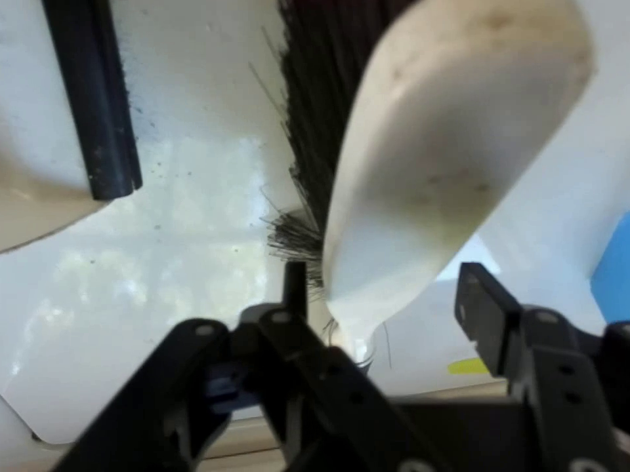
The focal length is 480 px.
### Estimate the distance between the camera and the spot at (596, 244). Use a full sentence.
The depth of the spot at (596, 244) is 26 centimeters.

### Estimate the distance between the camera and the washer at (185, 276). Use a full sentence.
The depth of the washer at (185, 276) is 23 centimeters.

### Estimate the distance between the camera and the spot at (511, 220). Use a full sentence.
The depth of the spot at (511, 220) is 24 centimeters.

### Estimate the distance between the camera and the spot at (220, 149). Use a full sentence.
The depth of the spot at (220, 149) is 18 centimeters.

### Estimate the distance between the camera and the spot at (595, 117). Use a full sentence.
The depth of the spot at (595, 117) is 20 centimeters.

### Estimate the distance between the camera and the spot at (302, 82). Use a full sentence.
The depth of the spot at (302, 82) is 16 centimeters.

